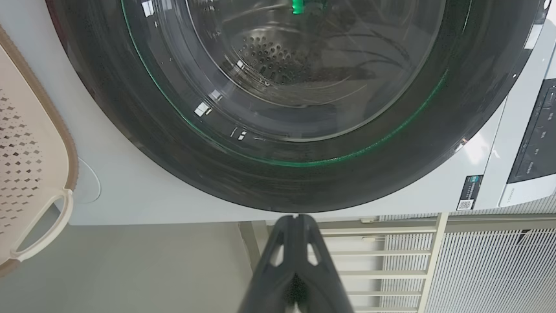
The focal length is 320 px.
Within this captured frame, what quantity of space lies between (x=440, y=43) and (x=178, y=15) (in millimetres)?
305

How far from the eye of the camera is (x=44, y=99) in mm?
424

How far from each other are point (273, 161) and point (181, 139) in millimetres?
128

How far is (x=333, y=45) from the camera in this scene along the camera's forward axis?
1.383 feet

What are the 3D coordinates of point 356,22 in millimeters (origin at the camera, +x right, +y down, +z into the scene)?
(98, -165, 402)

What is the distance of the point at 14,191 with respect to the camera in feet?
1.460

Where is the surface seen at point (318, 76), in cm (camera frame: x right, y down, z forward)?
(5.7, -10.7, 43.9)

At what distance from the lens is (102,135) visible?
46.4 cm

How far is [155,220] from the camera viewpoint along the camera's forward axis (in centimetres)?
51.7

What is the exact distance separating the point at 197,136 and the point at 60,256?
1.305 ft

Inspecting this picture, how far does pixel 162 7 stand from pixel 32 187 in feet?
1.027

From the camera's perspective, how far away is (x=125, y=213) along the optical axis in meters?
0.521

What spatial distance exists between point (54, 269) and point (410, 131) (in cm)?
65.3

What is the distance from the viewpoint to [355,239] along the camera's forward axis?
1671 mm

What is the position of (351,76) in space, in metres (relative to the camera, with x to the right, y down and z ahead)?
(0.100, -0.106, 0.430)

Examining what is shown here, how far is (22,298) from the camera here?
50.2 centimetres

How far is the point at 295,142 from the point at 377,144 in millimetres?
115

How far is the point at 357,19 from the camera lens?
1.311 feet
